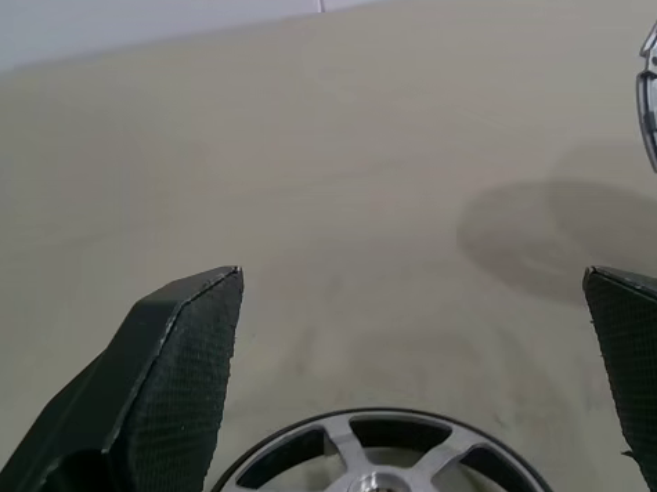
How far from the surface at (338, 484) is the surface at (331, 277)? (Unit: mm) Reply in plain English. As the crow flies, the surface at (331, 277) to the surface at (338, 484) is 107 millimeters.
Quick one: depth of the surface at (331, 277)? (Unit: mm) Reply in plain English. Seen from the camera, the surface at (331, 277) lies at a depth of 223 millimeters.
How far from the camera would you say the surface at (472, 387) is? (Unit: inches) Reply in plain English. From where the picture was taken, the surface at (472, 387) is about 6.7 inches away.
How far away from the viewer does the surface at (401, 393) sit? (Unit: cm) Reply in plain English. The distance from the camera to the surface at (401, 393) is 17.2 centimeters.
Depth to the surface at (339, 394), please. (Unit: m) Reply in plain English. Measured from the camera, the surface at (339, 394) is 0.175 meters away.
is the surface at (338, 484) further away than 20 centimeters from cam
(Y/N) N
